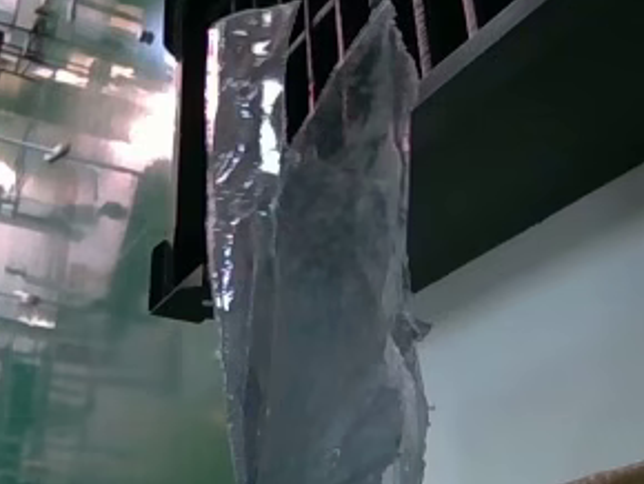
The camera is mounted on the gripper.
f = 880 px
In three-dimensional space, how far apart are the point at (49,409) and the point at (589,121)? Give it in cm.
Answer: 429
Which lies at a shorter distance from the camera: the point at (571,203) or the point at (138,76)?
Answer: point at (571,203)
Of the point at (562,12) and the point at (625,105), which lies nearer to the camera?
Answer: point at (562,12)
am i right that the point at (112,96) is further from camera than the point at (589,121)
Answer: Yep.
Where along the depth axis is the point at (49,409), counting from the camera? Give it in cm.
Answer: 438
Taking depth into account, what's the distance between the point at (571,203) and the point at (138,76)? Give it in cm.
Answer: 398
